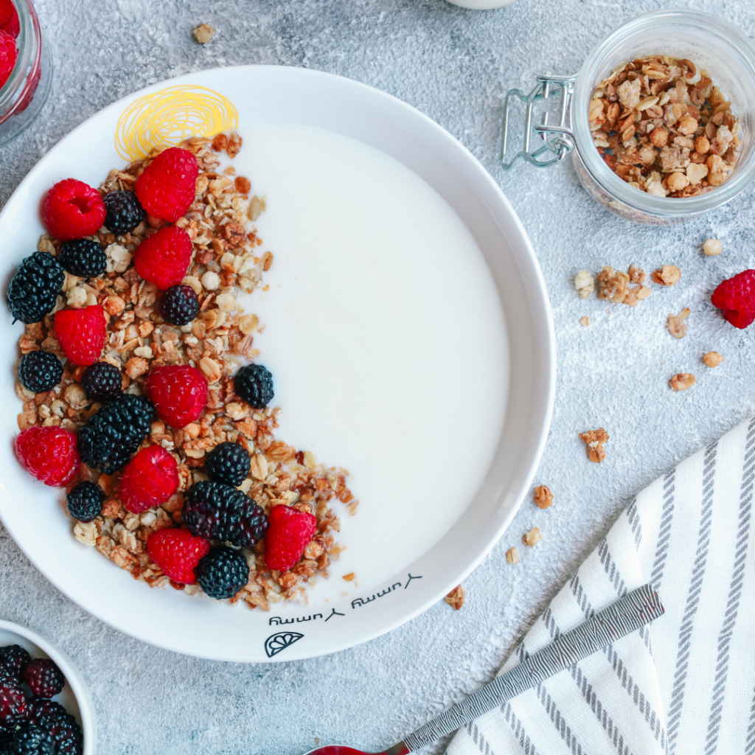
The scene depth at the point at 726,312 is 39.7 cm.
The distance between the lens and the metal wire clasp @ 545,132 is 38.5 cm.
As far as I can tell, the spoon handle @ 544,663 is 39.0 cm from the camera.
The camera is separated from the blackberry @ 223,514 by 35.2 cm.
The camera sees the point at 747,537 at a depth of 39.7 cm.
Looking through the camera, the point at 113,11 is about 38.9 cm away.
The point at 748,312 sits 39.0 cm from the camera.
